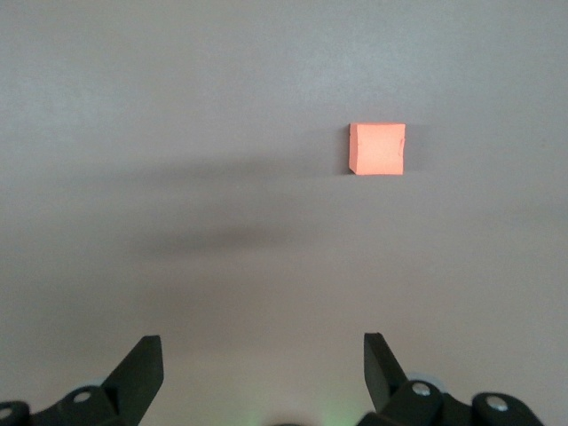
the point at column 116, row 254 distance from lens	533 millimetres.
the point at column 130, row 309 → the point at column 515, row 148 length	625 millimetres.
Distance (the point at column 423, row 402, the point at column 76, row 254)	571 millimetres.
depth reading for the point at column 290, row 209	502 millimetres.
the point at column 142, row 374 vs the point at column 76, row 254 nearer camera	The point at column 142, row 374.
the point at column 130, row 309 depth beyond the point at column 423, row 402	460 millimetres.
